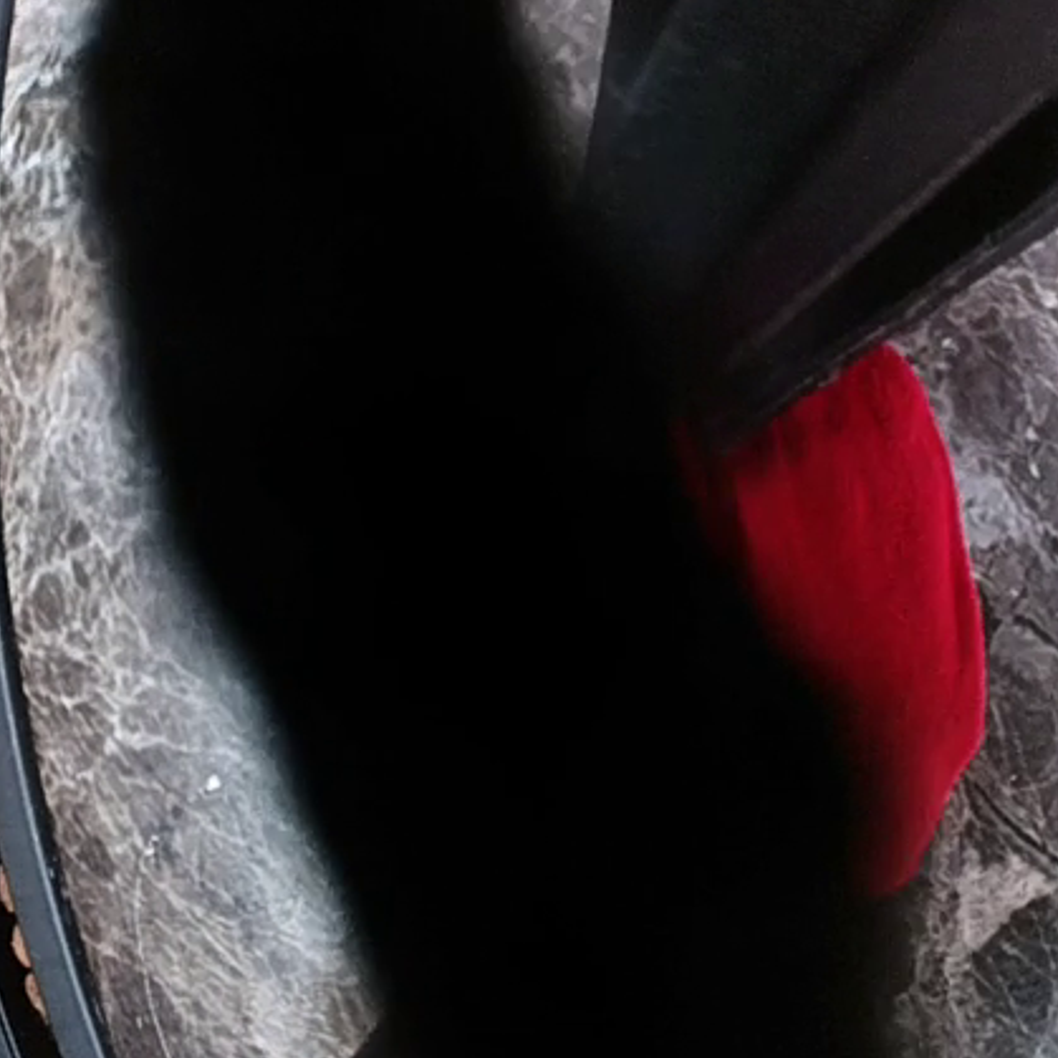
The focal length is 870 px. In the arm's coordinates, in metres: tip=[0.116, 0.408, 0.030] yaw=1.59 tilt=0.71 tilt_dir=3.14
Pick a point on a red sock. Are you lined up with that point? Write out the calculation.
Red sock: pixel (834, 511)
Where the gripper would land, going straight down: (568, 805)
Offset right in the picture ≈ 0.030 m
Offset up in the picture ≈ 0.034 m
Picture right, in the arm's axes = (cos(yaw), sin(yaw)) = (cos(1.59), sin(1.59)) = (-0.019, 1.000)
Picture up, in the arm's axes = (-sin(yaw), cos(yaw)) = (-1.000, -0.019)
Move = offset right × picture right + offset up × picture up = 0.030 × (-0.019, 1.000) + 0.034 × (-1.000, -0.019) = (-0.035, 0.029) m
Goal = tip + move = (0.116, 0.408) + (-0.035, 0.029) = (0.081, 0.437) m
Distance to move = √((-0.035)² + 0.029²) = 0.045 m
Lined up (within 0.02 m)? 0.045 ≥ 0.02, so no
